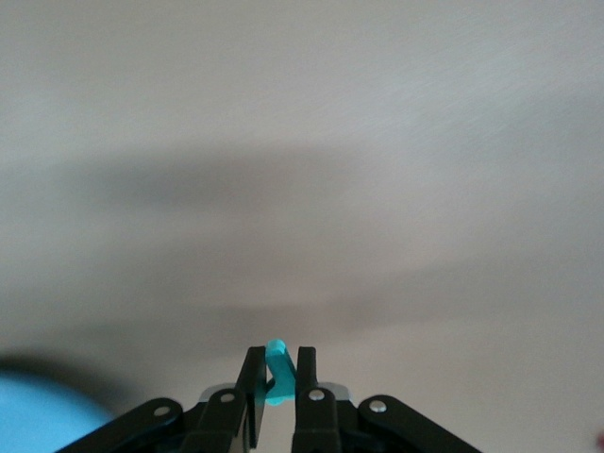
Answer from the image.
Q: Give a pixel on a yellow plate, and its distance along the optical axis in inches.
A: I don't see any yellow plate in this image.
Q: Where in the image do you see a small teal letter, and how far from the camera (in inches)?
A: <277, 357>, 6.3 inches
